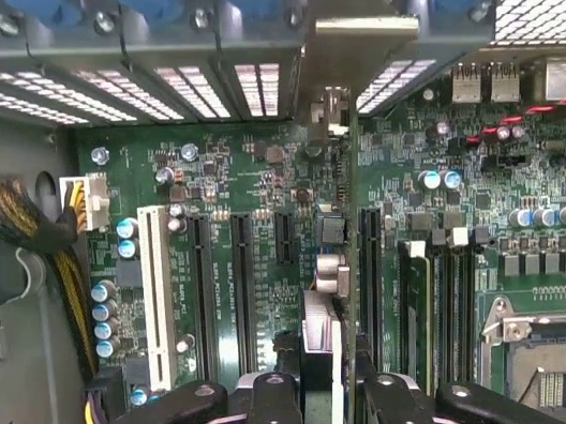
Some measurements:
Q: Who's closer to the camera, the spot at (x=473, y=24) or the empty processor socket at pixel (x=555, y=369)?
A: The spot at (x=473, y=24) is nearer.
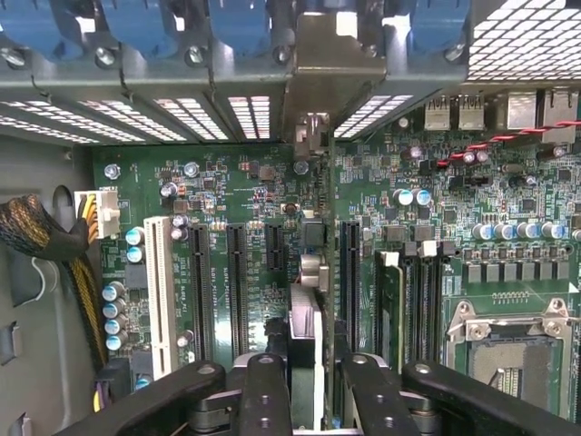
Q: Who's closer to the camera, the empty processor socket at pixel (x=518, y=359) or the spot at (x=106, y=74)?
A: The spot at (x=106, y=74) is nearer.
